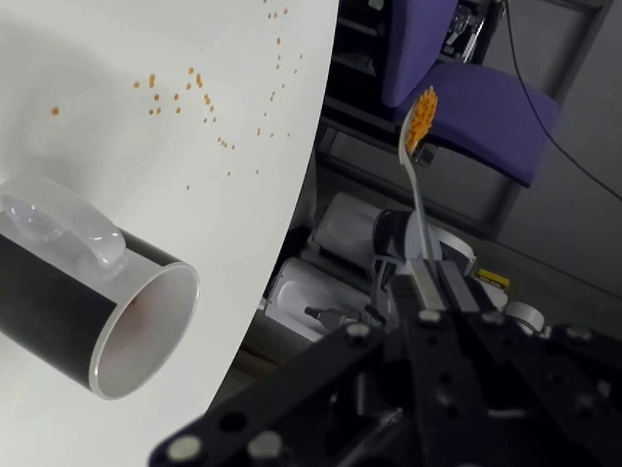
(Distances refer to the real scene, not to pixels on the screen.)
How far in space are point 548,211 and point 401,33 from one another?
1678 mm

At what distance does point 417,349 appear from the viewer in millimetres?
106

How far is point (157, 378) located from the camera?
573 mm

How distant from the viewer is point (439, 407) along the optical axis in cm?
8.7

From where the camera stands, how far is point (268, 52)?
18.97 inches

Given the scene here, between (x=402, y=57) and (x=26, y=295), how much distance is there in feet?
4.428

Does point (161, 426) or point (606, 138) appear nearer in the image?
point (161, 426)

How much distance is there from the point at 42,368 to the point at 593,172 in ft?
10.144

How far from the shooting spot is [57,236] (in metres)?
0.280

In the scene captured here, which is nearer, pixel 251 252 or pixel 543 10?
pixel 251 252

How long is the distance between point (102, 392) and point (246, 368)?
2.641 m

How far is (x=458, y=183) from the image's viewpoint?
9.050 ft

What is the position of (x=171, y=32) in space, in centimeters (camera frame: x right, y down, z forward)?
(-9.6, -13.9, 35.2)

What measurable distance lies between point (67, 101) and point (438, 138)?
54.67 inches

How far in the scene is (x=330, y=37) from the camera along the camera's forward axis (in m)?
0.591

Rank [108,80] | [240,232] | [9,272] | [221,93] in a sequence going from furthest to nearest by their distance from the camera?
[240,232]
[221,93]
[108,80]
[9,272]

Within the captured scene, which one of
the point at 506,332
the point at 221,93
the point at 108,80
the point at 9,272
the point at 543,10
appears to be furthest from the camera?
the point at 543,10

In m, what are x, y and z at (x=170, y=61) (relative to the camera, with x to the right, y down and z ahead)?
(-0.100, -0.123, 0.363)

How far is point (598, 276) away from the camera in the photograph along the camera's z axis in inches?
102.72

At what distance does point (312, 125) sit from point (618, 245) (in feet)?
8.165

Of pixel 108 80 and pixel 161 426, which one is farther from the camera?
pixel 161 426

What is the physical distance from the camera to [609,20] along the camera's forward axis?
2.610 metres

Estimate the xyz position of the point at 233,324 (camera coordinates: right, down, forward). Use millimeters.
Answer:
(-110, 131, 728)
